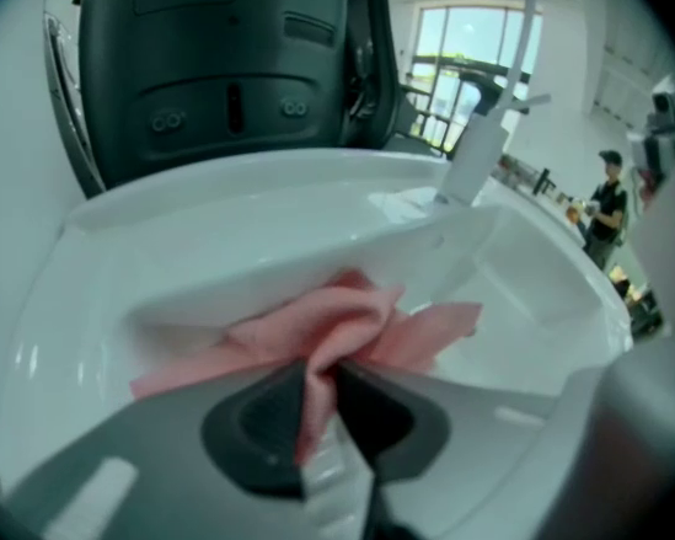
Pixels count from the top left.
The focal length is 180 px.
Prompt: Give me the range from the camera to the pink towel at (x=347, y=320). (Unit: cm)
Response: about 10.9 cm

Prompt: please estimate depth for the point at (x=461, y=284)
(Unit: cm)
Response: about 32.8 cm

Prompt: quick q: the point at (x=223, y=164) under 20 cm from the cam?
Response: yes

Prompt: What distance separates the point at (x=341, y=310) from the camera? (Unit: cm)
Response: about 10.9 cm

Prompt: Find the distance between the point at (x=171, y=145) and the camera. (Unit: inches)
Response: about 7.9 in

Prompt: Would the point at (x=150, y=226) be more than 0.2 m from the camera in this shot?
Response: no

